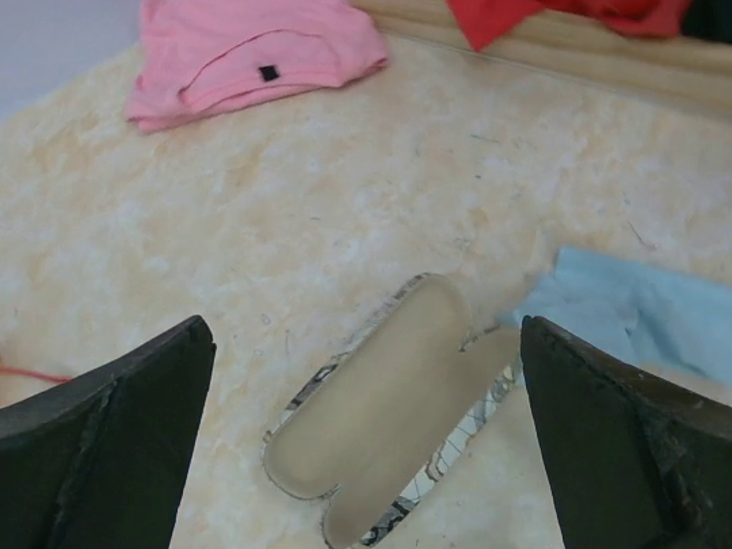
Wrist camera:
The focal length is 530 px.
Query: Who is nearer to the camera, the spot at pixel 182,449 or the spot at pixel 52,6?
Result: The spot at pixel 182,449
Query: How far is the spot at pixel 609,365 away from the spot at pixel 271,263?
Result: 12.9 in
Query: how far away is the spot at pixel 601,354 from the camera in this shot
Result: 4.4 in
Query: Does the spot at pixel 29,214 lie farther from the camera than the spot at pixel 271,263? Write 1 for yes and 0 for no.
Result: 1
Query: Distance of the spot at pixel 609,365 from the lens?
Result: 4.1 in
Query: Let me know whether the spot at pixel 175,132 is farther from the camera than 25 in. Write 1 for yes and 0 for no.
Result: 0
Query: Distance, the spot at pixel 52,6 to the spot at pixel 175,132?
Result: 7.4 in
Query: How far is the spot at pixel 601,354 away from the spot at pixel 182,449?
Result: 3.8 in
